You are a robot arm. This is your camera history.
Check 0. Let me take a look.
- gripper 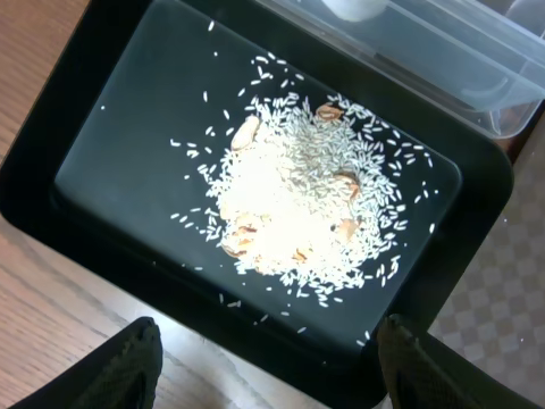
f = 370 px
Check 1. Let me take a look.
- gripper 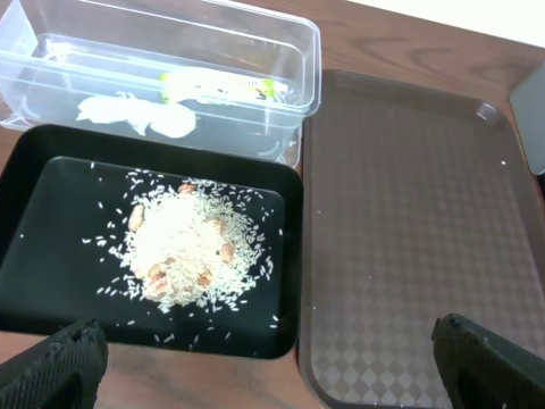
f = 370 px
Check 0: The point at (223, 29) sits 0.249 metres from the camera.
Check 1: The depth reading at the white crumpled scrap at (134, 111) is 0.362 metres.
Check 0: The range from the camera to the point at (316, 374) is 0.251 metres.
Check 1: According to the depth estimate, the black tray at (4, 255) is 0.318 metres from the camera.
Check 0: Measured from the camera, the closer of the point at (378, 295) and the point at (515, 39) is the point at (515, 39).
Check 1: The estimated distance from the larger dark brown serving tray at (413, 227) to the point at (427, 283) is 0.064 metres.
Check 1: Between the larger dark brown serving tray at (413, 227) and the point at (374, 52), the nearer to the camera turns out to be the larger dark brown serving tray at (413, 227).
